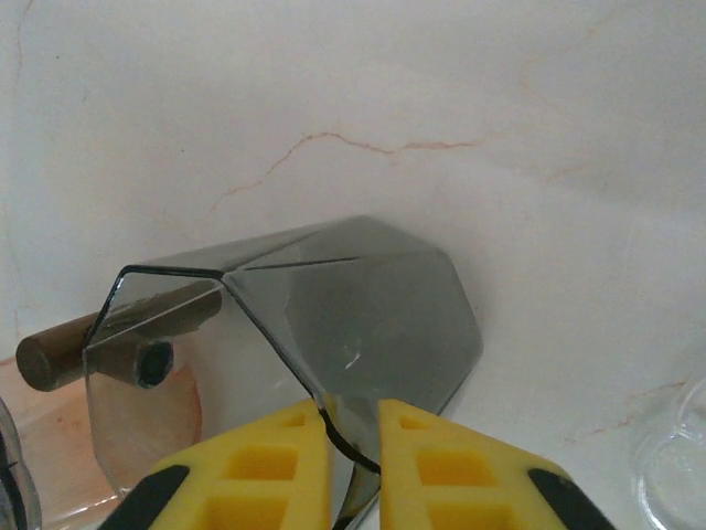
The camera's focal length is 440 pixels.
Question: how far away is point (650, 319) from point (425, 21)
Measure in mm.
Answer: Best guess: 128 millimeters.

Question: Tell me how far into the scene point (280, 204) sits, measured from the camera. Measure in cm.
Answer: It's 19.6 centimeters away.

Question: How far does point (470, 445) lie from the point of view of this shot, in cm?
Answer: Somewhere near 7.0 centimeters.

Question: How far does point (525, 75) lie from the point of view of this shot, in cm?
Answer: Close to 14.5 centimeters.

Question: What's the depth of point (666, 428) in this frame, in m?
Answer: Approximately 0.139 meters.

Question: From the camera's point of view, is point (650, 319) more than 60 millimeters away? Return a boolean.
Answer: True

